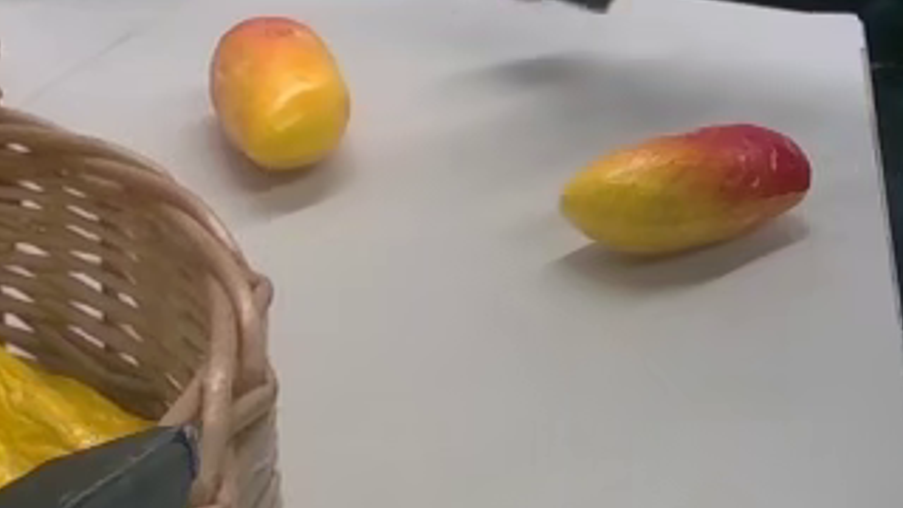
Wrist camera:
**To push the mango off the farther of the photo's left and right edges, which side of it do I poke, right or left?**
right

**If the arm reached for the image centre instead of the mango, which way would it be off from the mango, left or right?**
left

